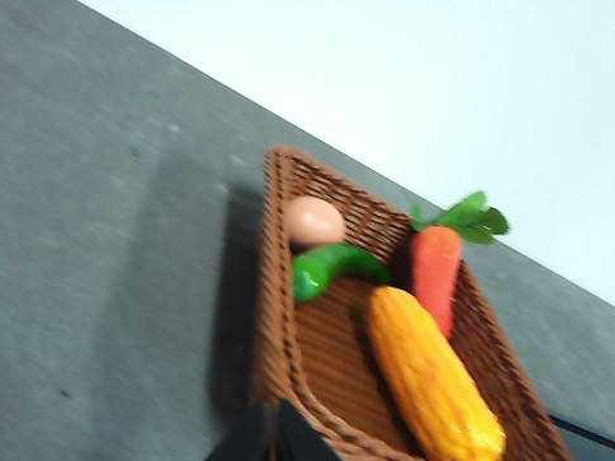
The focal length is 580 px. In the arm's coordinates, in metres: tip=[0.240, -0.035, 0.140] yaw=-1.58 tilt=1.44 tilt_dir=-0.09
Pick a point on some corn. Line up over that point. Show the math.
Corn: pixel (436, 383)
Where the gripper would land: below the picture
Offset right in the picture ~ 0.146 m
Offset up in the picture ~ 0.166 m
Picture right, in the arm's axes = (cos(yaw), sin(yaw)) = (cos(-1.58), sin(-1.58)) = (-0.009, -1.000)
Picture up, in the arm's axes = (-sin(yaw), cos(yaw)) = (1.000, -0.009)
Move = offset right * picture right + offset up * picture up = 0.146 * (-0.009, -1.000) + 0.166 * (1.000, -0.009) = (0.165, -0.147) m
Goal = tip + move = (0.240, -0.035) + (0.165, -0.147) = (0.405, -0.182) m
Length of the move = sqrt(0.165**2 + (-0.147)**2) = 0.221 m
Lined up already (within 0.02 m)? 0.221 >= 0.02, so no
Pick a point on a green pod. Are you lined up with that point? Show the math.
Green pod: pixel (330, 270)
Where the gripper would land: below the picture
Offset right in the picture ~ 0.086 m
Offset up in the picture ~ 0.253 m
Picture right, in the arm's axes = (cos(yaw), sin(yaw)) = (cos(-1.58), sin(-1.58)) = (-0.009, -1.000)
Picture up, in the arm's axes = (-sin(yaw), cos(yaw)) = (1.000, -0.009)
Move = offset right * picture right + offset up * picture up = 0.086 * (-0.009, -1.000) + 0.253 * (1.000, -0.009) = (0.252, -0.088) m
Goal = tip + move = (0.240, -0.035) + (0.252, -0.088) = (0.492, -0.123) m
Length of the move = sqrt(0.252**2 + (-0.088)**2) = 0.267 m
Lined up (within 0.02 m)? 0.267 >= 0.02, so no
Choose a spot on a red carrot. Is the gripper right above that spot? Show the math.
Red carrot: pixel (436, 275)
Where the gripper would land: below the picture
Offset right in the picture ~ 0.170 m
Offset up in the picture ~ 0.289 m
Picture right, in the arm's axes = (cos(yaw), sin(yaw)) = (cos(-1.58), sin(-1.58)) = (-0.009, -1.000)
Picture up, in the arm's axes = (-sin(yaw), cos(yaw)) = (1.000, -0.009)
Move = offset right * picture right + offset up * picture up = 0.170 * (-0.009, -1.000) + 0.289 * (1.000, -0.009) = (0.287, -0.173) m
Goal = tip + move = (0.240, -0.035) + (0.287, -0.173) = (0.527, -0.208) m
Length of the move = sqrt(0.287**2 + (-0.173)**2) = 0.335 m
Lined up (within 0.02 m)? 0.335 >= 0.02, so no
